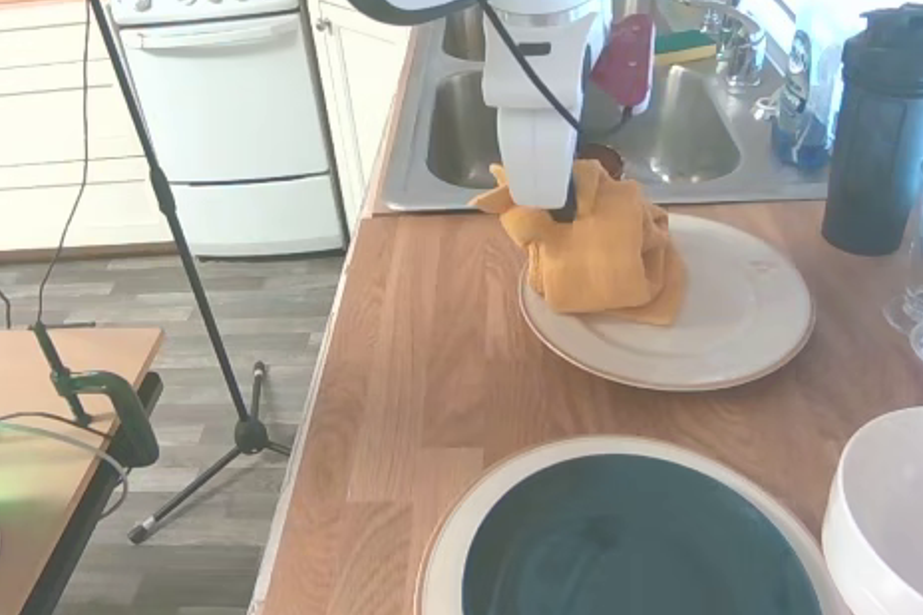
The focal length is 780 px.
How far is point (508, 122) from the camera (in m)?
0.51
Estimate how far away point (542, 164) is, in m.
0.52
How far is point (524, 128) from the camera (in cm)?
50.9
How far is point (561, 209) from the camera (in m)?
0.66
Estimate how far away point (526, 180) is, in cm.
52.8
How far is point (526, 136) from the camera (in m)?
0.51
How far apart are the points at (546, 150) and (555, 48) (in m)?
0.07
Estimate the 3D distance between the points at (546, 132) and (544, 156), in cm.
1.7
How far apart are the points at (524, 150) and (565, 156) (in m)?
0.03
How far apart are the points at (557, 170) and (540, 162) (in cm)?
1.3
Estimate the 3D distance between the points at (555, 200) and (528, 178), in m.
0.03
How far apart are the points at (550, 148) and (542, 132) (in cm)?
1.2
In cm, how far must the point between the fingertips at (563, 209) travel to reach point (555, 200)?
14.8
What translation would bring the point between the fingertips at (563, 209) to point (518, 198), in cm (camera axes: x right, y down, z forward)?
-5.8, -0.9, -13.6
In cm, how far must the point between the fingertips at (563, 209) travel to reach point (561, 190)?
15.4
